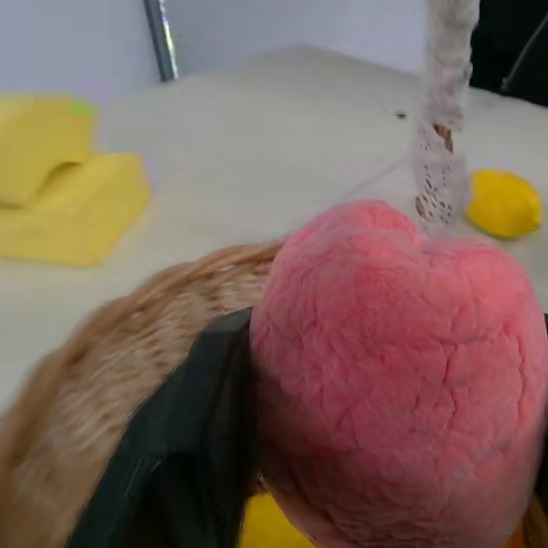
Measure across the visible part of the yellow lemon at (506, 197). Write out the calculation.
Real span: about 5.4 cm
Edge pixels: (500, 237), (510, 172)
Span in the image = sqrt((510 - 500)^2 + (237 - 172)^2) = 66 px
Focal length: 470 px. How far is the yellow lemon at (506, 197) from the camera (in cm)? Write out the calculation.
Distance = focal length * real span / span in the image = 470 * 5.4 / 66 = 38.5 cm
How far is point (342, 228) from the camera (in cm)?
7.5
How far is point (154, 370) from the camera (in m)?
0.23
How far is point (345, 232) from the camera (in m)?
0.07
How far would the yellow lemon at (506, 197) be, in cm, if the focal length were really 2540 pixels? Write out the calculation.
Distance = focal length * real span / span in the image = 2540 * 5.4 / 66 = 207.8 cm
